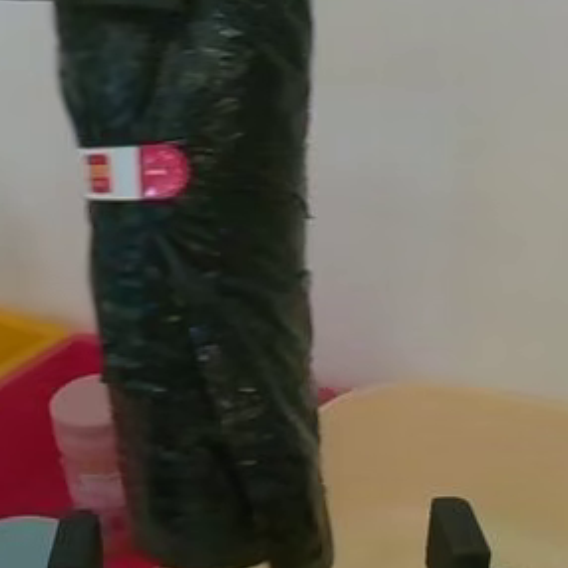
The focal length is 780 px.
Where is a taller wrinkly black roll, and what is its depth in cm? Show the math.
Position in the image: (201, 281)
Opposite edges: (92, 249), (305, 241)
Apparent size = √((305 − 92)² + (249 − 241)²) = 213 px
Actual size ≈ 4.2 cm
Depth = focal length × actual size ÷ apparent size = 780 × 4.2 ÷ 213 = 15.4 cm
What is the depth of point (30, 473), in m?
0.45
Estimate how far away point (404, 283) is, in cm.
38.0
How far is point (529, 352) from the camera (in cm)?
35.9
